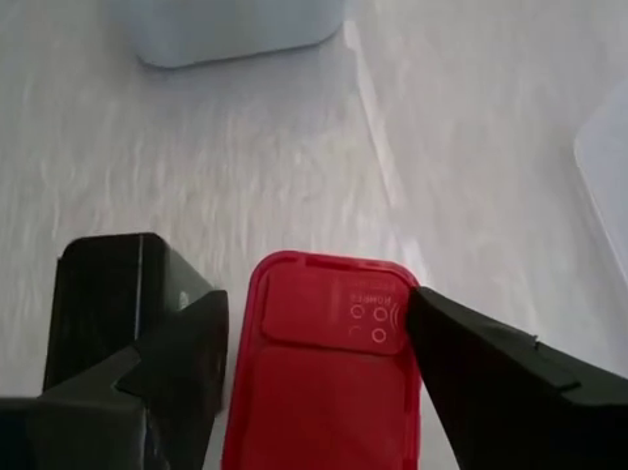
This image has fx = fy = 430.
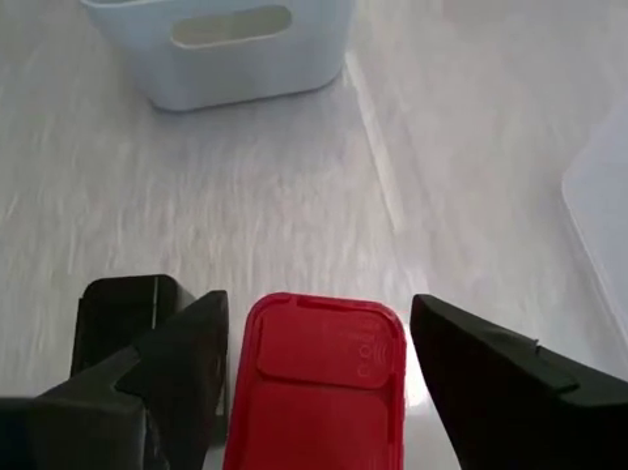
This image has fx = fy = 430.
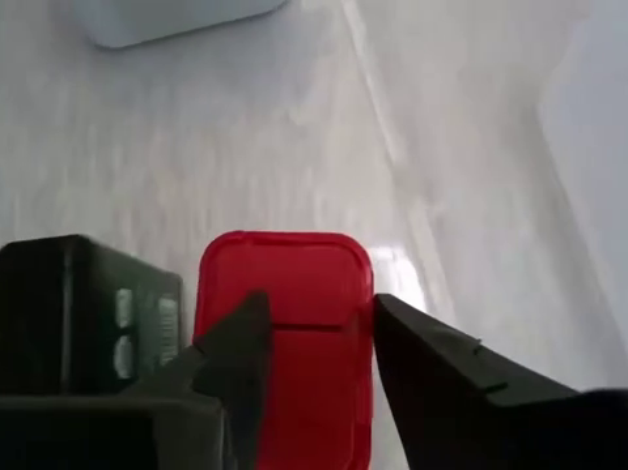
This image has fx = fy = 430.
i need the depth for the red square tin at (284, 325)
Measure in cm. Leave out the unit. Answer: 10.7
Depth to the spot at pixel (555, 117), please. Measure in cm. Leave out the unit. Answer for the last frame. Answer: 21.4
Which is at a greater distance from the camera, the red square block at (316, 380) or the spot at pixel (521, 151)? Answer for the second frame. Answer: spot at pixel (521, 151)
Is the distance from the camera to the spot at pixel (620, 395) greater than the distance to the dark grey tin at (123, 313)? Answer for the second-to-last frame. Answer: No
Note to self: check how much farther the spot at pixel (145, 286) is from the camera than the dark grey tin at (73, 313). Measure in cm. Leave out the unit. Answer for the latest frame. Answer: 4.3
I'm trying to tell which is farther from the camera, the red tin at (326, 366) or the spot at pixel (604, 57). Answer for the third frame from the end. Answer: spot at pixel (604, 57)
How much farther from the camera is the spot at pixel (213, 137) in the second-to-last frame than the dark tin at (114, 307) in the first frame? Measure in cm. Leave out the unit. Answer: 14.4
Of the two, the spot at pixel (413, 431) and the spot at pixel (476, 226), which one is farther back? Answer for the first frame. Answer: spot at pixel (476, 226)
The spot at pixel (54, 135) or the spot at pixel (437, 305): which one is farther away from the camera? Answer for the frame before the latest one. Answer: spot at pixel (54, 135)
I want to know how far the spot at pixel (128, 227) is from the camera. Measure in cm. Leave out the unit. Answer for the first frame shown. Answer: 21.0
